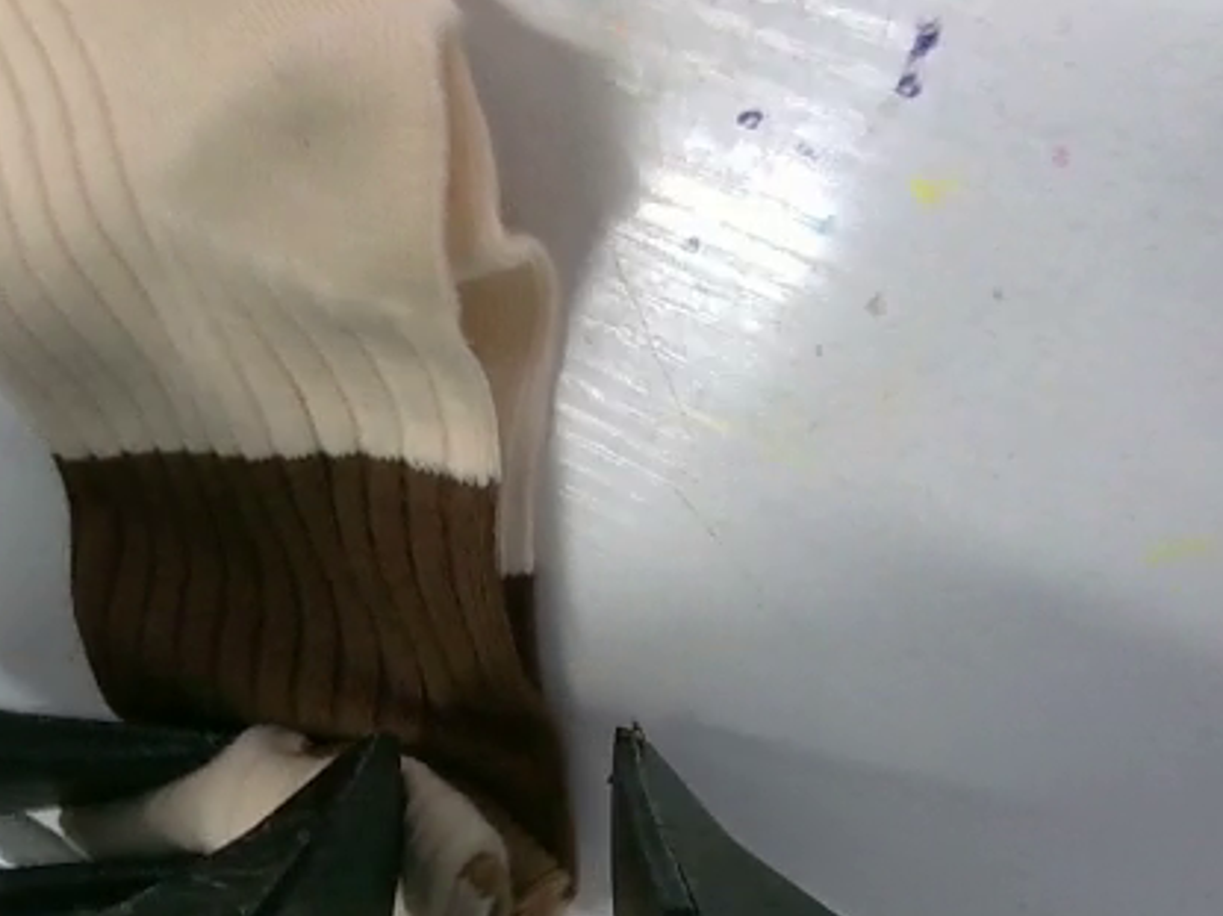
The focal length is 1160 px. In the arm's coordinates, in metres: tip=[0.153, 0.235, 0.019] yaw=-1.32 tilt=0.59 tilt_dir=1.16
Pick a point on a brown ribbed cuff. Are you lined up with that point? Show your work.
Brown ribbed cuff: at (316, 596)
Where the gripper would land: (529, 737)
Offset right in the image ≈ -0.031 m
Offset up in the image ≈ 0.015 m
Image right, in the arm's axes = (cos(yaw), sin(yaw)) = (cos(-1.32), sin(-1.32)) = (0.248, -0.969)
Image up, in the arm's axes = (-sin(yaw), cos(yaw)) = (0.969, 0.248)
Move = offset right × image right + offset up × image up = -0.031 × (0.248, -0.969) + 0.015 × (0.969, 0.248) = (0.007, 0.034) m
Goal = tip + move = (0.153, 0.235) + (0.007, 0.034) = (0.160, 0.269) m
Distance to move = √(0.007² + 0.034²) = 0.035 m
Lined up (within 0.02 m)? 0.035 ≥ 0.02, so no
